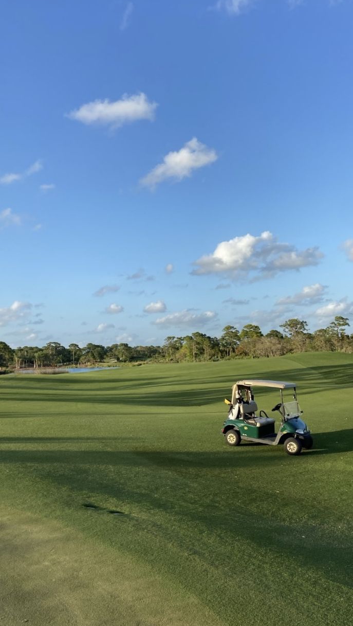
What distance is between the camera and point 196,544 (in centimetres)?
577

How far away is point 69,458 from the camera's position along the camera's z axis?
1114cm

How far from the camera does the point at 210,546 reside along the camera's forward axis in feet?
18.8

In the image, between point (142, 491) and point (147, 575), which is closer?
point (147, 575)

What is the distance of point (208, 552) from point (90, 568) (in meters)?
1.37

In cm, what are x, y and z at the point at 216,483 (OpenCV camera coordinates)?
(78, 334, 921)

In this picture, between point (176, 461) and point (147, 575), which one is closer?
point (147, 575)

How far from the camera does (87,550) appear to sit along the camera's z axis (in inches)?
220

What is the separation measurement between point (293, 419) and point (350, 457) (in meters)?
1.66

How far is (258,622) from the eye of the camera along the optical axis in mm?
4055

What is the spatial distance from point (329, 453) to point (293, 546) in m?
6.76

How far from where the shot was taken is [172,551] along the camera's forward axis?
5.53 metres

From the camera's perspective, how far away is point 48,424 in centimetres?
1706

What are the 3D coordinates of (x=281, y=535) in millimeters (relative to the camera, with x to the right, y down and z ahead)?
(1413, 3014, 6383)

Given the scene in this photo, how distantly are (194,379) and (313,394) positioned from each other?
20.1 metres

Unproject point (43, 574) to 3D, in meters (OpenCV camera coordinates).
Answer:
(-1.41, 2.79, 5.00)

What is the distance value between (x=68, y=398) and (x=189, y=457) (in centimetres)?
2041

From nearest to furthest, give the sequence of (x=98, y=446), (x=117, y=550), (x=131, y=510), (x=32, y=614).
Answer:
(x=32, y=614) < (x=117, y=550) < (x=131, y=510) < (x=98, y=446)

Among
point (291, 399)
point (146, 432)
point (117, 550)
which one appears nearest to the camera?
point (117, 550)

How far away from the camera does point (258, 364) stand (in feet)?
176

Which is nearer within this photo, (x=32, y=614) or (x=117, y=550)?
(x=32, y=614)

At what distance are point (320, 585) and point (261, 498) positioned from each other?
3.56 meters

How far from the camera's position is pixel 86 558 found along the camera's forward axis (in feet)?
17.6
